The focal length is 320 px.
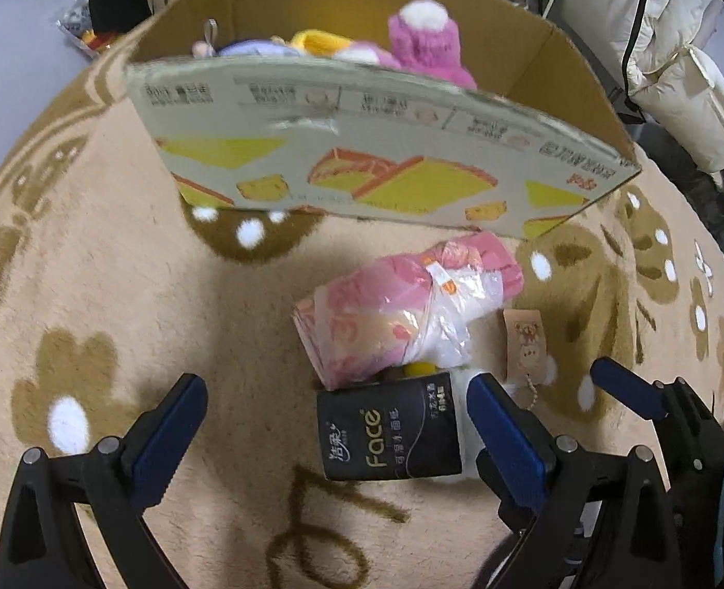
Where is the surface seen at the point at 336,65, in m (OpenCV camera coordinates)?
(-0.006, -0.069, 0.078)

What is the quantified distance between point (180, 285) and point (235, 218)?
51 millimetres

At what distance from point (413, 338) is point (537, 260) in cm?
12.8

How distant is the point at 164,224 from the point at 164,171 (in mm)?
42

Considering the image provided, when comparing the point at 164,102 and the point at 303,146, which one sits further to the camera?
the point at 303,146

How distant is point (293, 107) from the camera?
0.096m

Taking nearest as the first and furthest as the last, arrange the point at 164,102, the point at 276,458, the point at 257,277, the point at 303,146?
the point at 164,102 → the point at 303,146 → the point at 276,458 → the point at 257,277

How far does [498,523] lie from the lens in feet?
0.496

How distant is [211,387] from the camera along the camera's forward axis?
0.145m

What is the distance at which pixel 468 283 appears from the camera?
0.166m

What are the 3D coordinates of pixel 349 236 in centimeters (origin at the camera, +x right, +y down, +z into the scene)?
(-0.7, -3.4, 18.3)

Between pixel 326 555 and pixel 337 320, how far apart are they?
0.130 m

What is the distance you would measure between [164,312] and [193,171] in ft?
0.253

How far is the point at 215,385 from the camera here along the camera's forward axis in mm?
146

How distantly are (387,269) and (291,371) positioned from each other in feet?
0.232

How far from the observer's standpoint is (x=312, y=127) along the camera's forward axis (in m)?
0.107

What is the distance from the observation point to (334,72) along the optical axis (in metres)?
0.081

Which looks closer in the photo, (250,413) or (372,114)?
(372,114)

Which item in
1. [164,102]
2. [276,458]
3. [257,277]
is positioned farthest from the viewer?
[257,277]

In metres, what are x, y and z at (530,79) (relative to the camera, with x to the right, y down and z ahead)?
(0.141, -0.170, 0.187)

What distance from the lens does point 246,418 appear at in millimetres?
144

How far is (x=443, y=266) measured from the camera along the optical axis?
0.555ft
